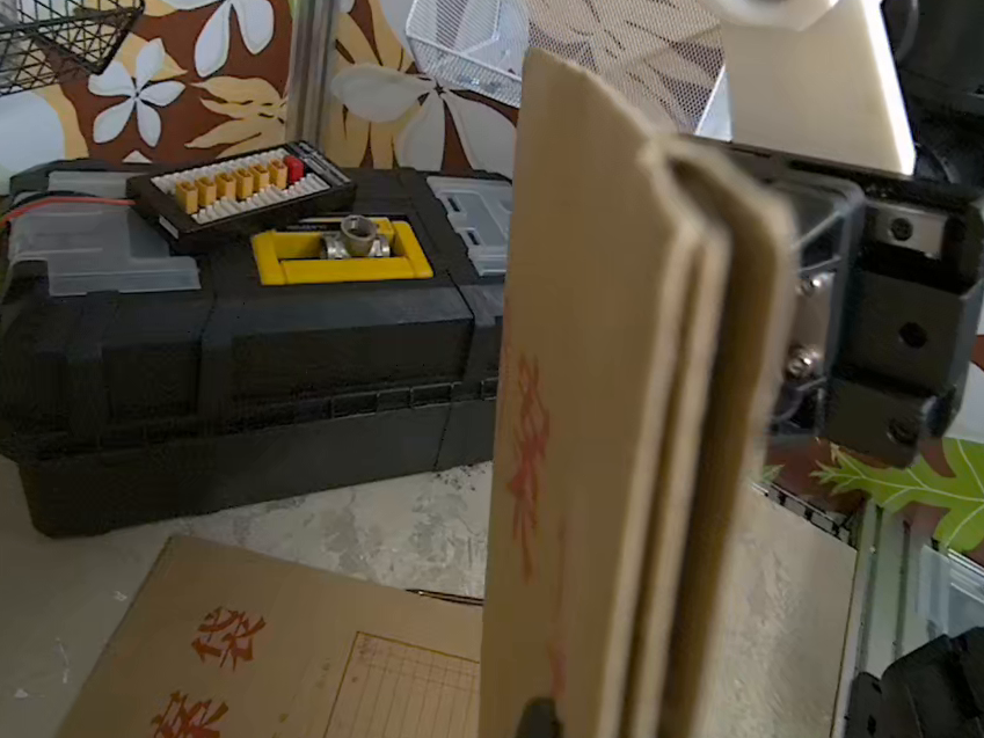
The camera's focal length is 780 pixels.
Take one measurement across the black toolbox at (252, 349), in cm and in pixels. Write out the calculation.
Physical size ≈ 18.8 cm
Opposite edges: (240, 237), (270, 499)
Apparent size = √((270 - 240)² + (499 - 237)²) = 264 px
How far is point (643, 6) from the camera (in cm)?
70.1
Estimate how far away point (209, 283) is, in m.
0.500
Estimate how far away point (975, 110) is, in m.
0.240
